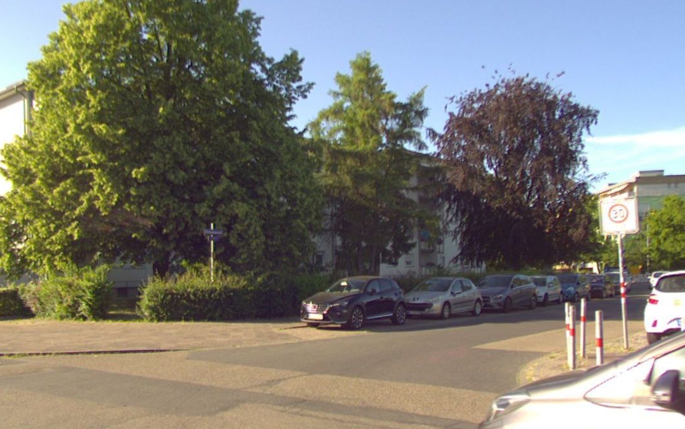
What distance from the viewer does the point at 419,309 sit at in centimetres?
2301

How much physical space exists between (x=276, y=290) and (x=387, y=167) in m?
16.3

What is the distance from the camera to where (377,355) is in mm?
12018

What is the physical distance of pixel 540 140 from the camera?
215 feet

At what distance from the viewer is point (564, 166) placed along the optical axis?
61.2 meters

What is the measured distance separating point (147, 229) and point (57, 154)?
195 inches

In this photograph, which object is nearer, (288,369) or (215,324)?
(288,369)

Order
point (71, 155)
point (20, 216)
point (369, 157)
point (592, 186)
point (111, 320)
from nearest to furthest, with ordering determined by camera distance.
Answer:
point (111, 320) → point (71, 155) → point (20, 216) → point (369, 157) → point (592, 186)

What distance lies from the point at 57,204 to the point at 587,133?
50966 mm

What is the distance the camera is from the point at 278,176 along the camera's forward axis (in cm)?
2395

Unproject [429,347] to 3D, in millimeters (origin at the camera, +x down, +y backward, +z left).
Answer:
(2730, -13609, -1832)

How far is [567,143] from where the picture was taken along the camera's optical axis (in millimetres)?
57926

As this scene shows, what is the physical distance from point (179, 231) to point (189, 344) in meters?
10.2

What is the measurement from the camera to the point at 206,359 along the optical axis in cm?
1166

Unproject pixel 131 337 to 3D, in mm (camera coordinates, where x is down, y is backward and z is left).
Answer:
(3002, -15429, 5332)

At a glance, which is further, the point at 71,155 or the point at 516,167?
the point at 516,167

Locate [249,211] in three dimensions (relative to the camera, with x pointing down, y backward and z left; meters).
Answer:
(-0.12, -22.49, 3.32)

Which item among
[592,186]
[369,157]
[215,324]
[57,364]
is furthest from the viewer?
[592,186]

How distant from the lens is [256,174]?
82.7 ft

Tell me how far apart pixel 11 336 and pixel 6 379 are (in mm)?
7865

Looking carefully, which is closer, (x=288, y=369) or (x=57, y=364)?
(x=288, y=369)

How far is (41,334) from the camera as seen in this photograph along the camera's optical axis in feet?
55.1

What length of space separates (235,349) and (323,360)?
113 inches
